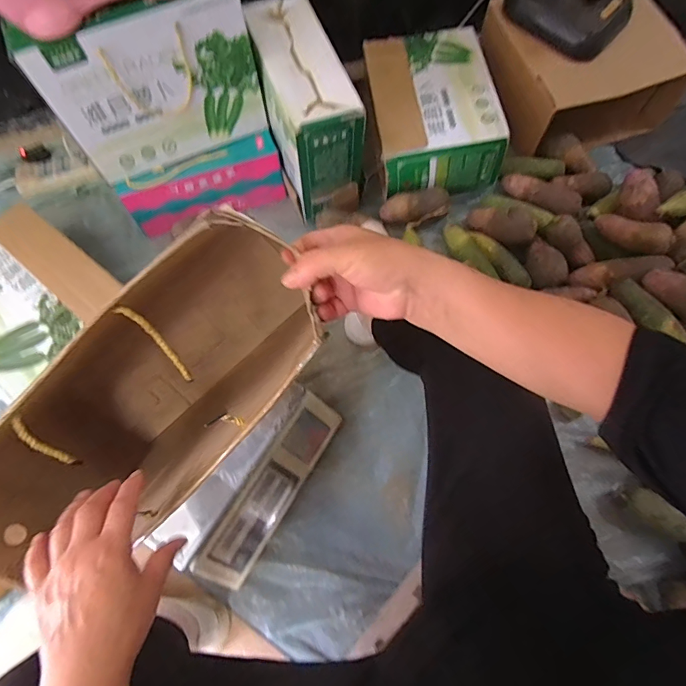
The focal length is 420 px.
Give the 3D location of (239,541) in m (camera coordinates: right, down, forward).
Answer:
(-0.172, 0.331, 0.707)

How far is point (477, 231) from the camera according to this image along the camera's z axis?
93.5cm

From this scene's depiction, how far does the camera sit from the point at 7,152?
1.066 metres

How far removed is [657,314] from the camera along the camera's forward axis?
767mm

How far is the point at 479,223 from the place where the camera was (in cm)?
92.8

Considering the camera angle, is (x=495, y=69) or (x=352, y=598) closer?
(x=352, y=598)

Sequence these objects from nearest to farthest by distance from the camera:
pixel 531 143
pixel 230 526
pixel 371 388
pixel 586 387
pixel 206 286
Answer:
pixel 586 387 → pixel 206 286 → pixel 230 526 → pixel 371 388 → pixel 531 143

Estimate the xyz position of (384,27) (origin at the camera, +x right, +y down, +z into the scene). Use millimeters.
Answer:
(99, -748, 1006)

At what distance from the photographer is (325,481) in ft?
2.574

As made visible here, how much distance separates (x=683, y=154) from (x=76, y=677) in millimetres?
1523

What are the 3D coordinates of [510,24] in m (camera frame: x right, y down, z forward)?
(0.382, -0.725, 0.967)

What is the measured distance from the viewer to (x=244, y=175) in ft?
2.989

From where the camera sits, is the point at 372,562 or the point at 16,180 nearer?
the point at 372,562

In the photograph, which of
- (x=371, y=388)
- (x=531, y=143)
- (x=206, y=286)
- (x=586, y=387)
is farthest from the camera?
(x=531, y=143)

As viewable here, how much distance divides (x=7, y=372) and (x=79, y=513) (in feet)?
1.739

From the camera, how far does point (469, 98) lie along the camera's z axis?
35.66 inches

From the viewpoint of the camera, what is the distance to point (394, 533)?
757 mm

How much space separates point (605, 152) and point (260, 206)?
0.869 metres

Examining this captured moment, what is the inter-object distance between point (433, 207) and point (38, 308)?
81.6 centimetres

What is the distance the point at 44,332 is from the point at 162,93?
1.569 feet

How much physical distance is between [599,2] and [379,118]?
53.8 cm

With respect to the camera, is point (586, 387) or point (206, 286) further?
point (206, 286)

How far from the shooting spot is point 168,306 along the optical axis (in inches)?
23.08
